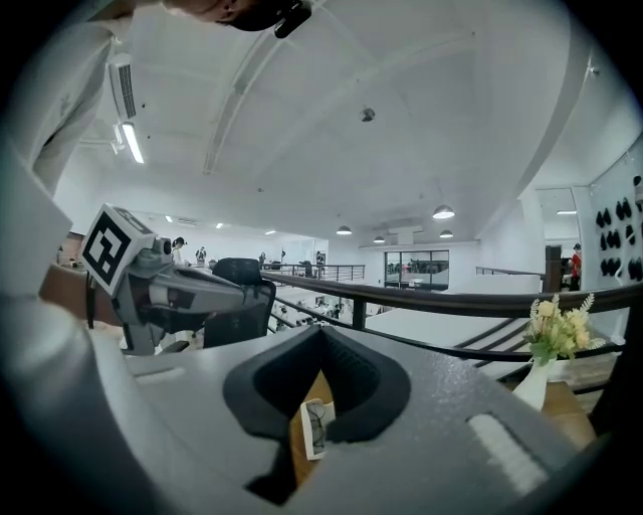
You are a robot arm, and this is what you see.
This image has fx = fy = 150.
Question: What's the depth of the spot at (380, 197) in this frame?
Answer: About 407.5 centimeters.

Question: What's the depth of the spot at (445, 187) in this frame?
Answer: About 309.0 centimeters.

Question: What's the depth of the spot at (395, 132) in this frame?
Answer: About 208.4 centimeters.

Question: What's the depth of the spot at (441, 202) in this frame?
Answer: About 368.9 centimeters.

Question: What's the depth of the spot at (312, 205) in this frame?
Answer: About 467.3 centimeters.

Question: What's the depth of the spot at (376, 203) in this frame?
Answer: About 439.9 centimeters.

